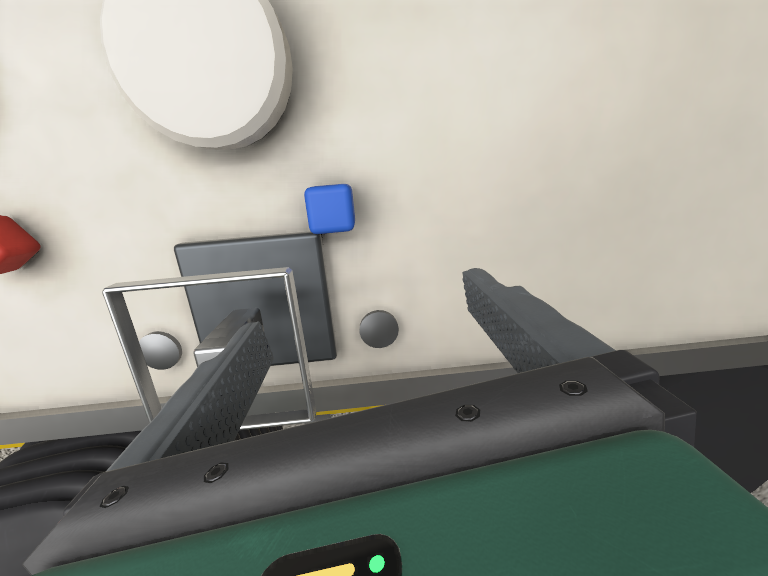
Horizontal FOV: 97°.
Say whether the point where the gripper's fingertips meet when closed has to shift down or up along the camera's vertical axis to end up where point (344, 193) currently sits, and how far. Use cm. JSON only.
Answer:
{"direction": "up", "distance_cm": 9.0}

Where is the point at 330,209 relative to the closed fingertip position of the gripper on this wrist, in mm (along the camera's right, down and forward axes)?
(-33, -78, 88)

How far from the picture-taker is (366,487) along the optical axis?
0.056 meters

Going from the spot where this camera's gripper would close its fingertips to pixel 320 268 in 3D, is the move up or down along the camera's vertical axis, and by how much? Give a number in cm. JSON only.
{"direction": "up", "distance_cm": 3.3}

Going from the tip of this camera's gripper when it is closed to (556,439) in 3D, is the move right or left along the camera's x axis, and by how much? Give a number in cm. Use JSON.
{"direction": "right", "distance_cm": 3.8}

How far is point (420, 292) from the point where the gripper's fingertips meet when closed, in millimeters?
162

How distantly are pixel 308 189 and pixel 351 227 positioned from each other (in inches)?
1.76

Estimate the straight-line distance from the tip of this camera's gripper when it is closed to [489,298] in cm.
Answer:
7.0

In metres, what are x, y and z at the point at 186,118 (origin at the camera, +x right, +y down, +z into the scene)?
(-0.141, -0.121, 0.242)

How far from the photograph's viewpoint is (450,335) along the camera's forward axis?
1.171 ft

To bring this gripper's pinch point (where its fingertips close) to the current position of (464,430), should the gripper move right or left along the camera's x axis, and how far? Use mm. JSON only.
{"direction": "right", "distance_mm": 25}

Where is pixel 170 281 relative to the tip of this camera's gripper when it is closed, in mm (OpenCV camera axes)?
(-121, -19, 24)

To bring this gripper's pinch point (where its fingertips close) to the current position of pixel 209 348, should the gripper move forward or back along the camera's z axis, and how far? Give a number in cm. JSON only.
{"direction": "forward", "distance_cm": 3.4}

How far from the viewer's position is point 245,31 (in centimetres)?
22.9

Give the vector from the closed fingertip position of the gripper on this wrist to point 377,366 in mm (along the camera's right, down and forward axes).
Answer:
(3, 69, 178)

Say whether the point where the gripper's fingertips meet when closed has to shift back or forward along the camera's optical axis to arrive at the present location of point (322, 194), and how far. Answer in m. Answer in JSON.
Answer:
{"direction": "forward", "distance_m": 0.084}

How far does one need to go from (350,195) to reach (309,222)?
40 millimetres

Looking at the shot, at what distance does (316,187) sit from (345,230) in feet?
0.133

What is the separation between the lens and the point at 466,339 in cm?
35.9

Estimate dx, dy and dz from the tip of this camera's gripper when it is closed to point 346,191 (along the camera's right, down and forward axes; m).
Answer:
(-0.020, -0.092, 0.085)
